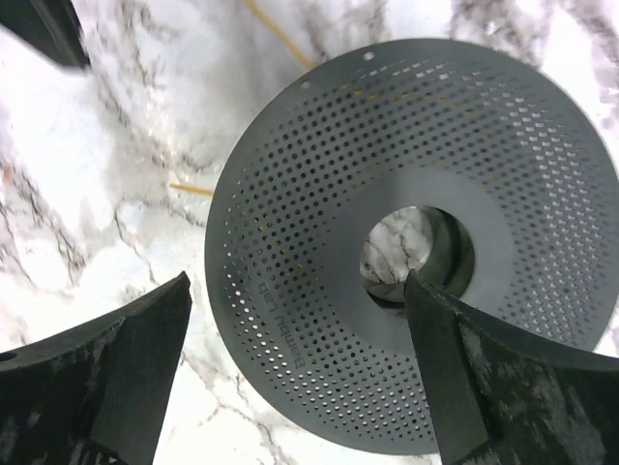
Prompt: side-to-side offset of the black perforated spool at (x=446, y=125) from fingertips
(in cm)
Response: 6.6 centimetres right

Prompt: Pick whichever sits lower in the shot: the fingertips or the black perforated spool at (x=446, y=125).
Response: the fingertips

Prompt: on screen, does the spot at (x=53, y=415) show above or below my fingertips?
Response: below

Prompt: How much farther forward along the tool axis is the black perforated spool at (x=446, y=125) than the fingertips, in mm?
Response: around 63 millimetres

